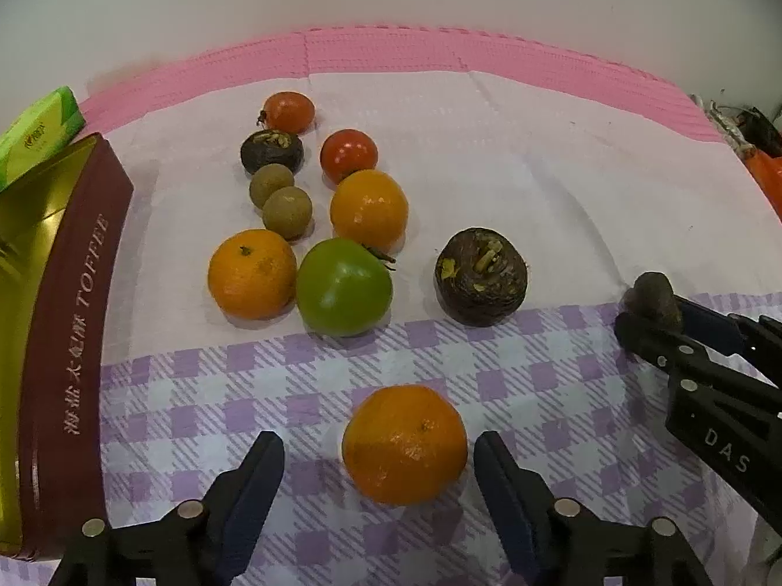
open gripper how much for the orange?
39mm
